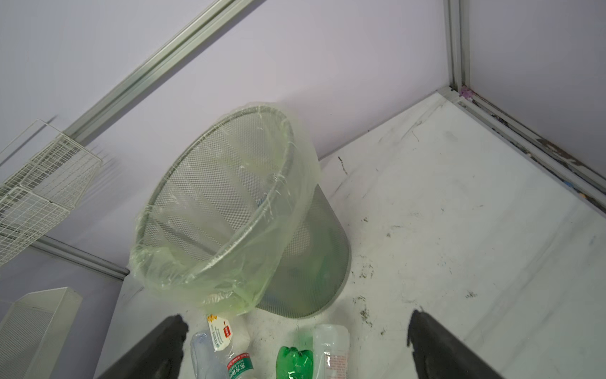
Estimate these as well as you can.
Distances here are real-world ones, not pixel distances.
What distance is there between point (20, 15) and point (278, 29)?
Approximately 0.418 m

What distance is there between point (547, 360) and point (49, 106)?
Approximately 0.872 m

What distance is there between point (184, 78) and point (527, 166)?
Approximately 0.646 m

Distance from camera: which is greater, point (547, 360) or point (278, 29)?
Point (278, 29)

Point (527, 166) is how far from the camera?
Approximately 0.415 m

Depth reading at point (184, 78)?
Approximately 0.481 m

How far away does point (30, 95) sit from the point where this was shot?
Approximately 0.435 m

